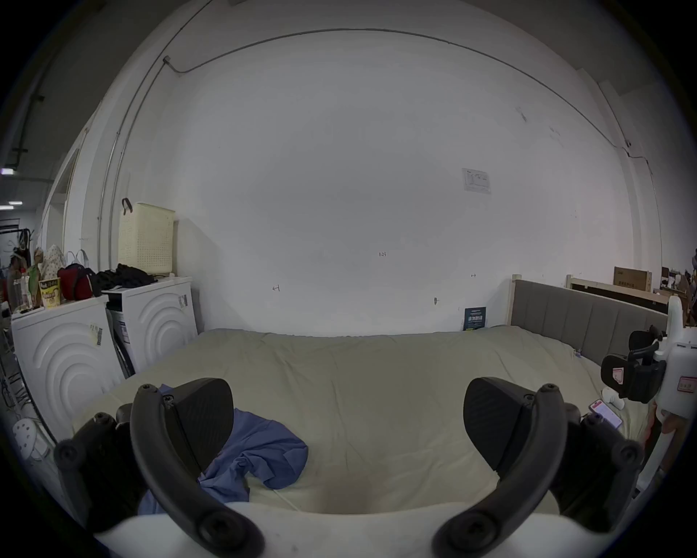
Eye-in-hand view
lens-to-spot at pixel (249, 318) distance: 124.0 centimeters
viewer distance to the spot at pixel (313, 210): 116.0 centimeters
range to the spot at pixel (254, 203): 116.1 centimeters
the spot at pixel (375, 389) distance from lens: 63.4 centimeters
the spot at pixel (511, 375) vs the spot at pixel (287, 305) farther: the spot at pixel (287, 305)
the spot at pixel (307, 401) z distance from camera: 56.4 centimeters
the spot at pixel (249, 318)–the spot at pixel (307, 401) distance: 86.4 centimeters
